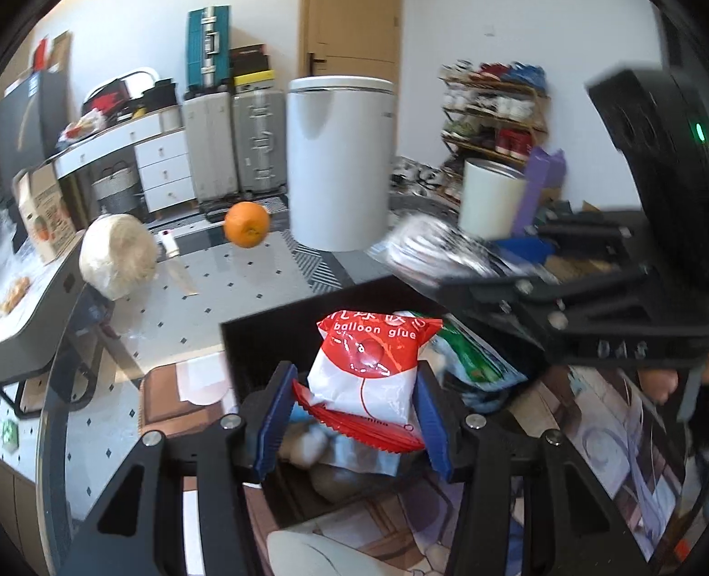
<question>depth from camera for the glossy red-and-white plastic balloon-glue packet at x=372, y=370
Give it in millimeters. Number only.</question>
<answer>109</answer>
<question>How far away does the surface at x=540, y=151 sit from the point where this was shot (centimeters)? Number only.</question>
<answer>105.0</answer>
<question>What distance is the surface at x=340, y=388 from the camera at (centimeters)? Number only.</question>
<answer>10.5</answer>
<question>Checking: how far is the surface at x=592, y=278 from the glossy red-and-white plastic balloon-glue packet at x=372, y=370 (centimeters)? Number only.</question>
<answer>10.0</answer>
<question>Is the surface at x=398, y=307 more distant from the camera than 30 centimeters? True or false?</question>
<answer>False.</answer>
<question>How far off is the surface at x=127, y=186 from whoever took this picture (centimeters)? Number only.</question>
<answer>128.2</answer>
